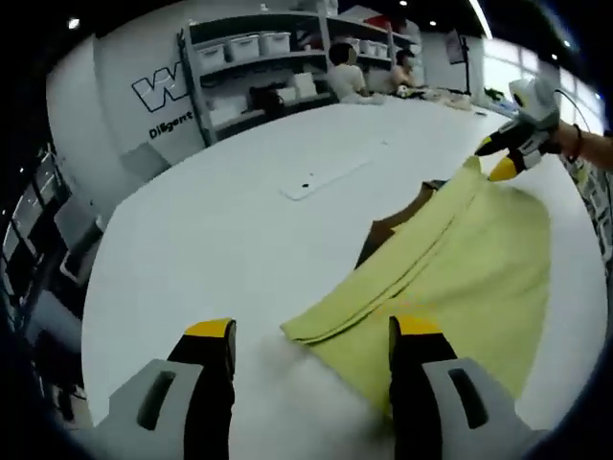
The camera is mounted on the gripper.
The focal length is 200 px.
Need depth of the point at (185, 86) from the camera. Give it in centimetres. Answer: 148.7 cm or so.
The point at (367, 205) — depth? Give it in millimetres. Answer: Roughly 243 mm.
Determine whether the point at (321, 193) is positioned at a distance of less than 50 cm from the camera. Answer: Yes.
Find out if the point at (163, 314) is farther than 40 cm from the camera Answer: No.
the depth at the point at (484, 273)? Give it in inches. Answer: I'd say 5.3 in.
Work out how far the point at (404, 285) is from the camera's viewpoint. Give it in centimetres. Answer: That's 15.0 cm.
